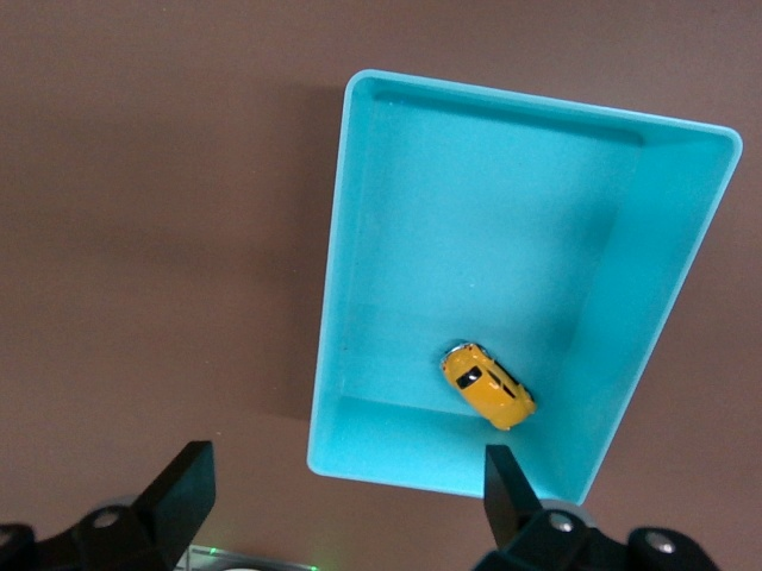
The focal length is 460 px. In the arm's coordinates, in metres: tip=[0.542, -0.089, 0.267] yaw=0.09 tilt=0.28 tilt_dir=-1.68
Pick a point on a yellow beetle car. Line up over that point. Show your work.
Yellow beetle car: at (472, 371)
Going straight down, the gripper lands at: (384, 240)
Offset right in the picture ≈ 0.081 m
Offset up in the picture ≈ -0.116 m
Picture right, in the arm's axes = (cos(yaw), sin(yaw)) = (cos(0.09), sin(0.09)) = (0.996, 0.090)
Picture up, in the arm's axes = (-sin(yaw), cos(yaw)) = (-0.090, 0.996)
Move = offset right · picture right + offset up · picture up = 0.081 · (0.996, 0.090) + (-0.116) · (-0.090, 0.996) = (0.091, -0.108) m
New position = tip + move = (0.542, -0.089) + (0.091, -0.108) = (0.633, -0.197) m
Distance to move = √(0.091² + (-0.108)²) = 0.141 m
Lined up before moving (within 0.02 m)? 0.141 ≥ 0.02, so no
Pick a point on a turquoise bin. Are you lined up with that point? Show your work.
Turquoise bin: at (530, 226)
Going straight down, the gripper lands at: (384, 240)
Offset right in the picture ≈ 0.128 m
Offset up in the picture ≈ 0.014 m
Picture right, in the arm's axes = (cos(yaw), sin(yaw)) = (cos(0.09), sin(0.09)) = (0.996, 0.090)
Picture up, in the arm's axes = (-sin(yaw), cos(yaw)) = (-0.090, 0.996)
Move = offset right · picture right + offset up · picture up = 0.128 · (0.996, 0.090) + 0.014 · (-0.090, 0.996) = (0.126, 0.025) m
New position = tip + move = (0.542, -0.089) + (0.126, 0.025) = (0.668, -0.064) m
Distance to move = √(0.126² + 0.025²) = 0.128 m
Lined up (within 0.02 m)? 0.128 ≥ 0.02, so no
